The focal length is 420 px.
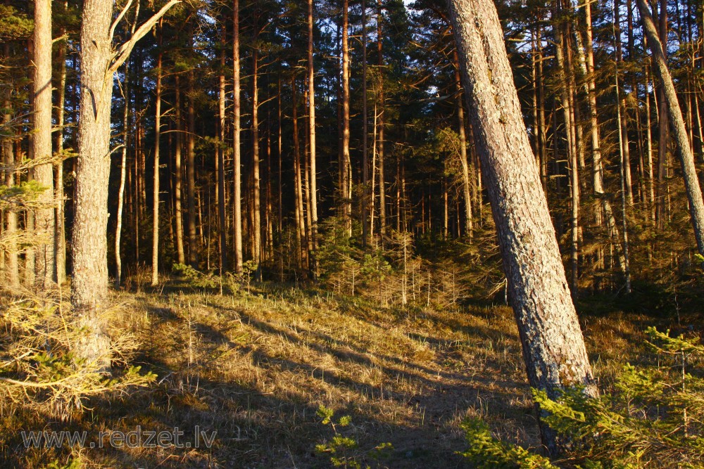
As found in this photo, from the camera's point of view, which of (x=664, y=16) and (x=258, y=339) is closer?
(x=258, y=339)

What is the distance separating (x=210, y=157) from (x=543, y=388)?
2773 centimetres

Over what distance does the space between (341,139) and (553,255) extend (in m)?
17.0

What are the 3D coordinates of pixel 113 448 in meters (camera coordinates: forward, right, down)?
(5.02, -2.82, 2.54)

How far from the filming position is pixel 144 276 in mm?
17984

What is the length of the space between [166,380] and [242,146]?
1002 inches

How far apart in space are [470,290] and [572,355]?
10.3 meters

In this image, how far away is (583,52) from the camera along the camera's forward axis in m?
14.0

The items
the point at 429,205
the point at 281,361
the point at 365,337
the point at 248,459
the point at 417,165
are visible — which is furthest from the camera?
the point at 429,205

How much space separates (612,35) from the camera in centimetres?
1355

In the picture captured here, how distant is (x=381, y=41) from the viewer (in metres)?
21.9

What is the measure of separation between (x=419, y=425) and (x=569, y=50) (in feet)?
37.9

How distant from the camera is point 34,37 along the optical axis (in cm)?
998

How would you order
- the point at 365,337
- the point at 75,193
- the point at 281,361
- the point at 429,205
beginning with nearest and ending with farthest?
1. the point at 75,193
2. the point at 281,361
3. the point at 365,337
4. the point at 429,205

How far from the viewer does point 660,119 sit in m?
15.0

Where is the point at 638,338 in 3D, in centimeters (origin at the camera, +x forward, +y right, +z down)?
(1034, 700, 254)

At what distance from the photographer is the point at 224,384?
23.0 feet

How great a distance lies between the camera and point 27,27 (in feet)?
35.6

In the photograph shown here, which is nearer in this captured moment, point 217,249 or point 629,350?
point 629,350

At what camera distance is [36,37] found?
9.53m

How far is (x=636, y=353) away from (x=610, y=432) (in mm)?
7749

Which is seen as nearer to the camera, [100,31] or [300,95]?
[100,31]

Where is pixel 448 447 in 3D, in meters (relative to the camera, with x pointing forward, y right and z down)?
(5.56, 1.27, 2.80)
